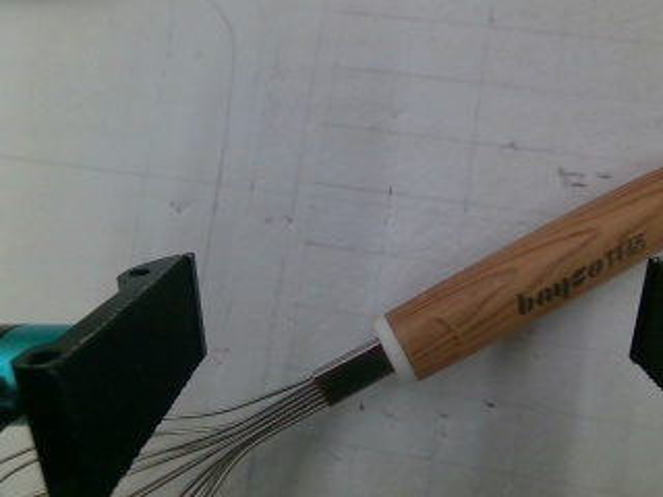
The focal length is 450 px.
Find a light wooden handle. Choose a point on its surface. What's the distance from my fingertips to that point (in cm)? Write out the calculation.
Where the fingertips would meet: pixel (411, 278), depth ≈ 11.4 cm
Light wooden handle: pixel (574, 257), depth ≈ 11.5 cm
Ahead = object depth − fingertip depth = 11.5 − 11.4 = 0.1 cm
Right of the fingertips ≈ 4.2 cm
Down from the fingertips ≈ -0.5 cm
Total distance = √(ahead² + right² + down²) = √(0.1² + 4.2² + (-0.5)²) = 4.2 cm
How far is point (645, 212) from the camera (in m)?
0.118
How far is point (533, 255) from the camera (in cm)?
11.4
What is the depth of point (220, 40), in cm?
14.7
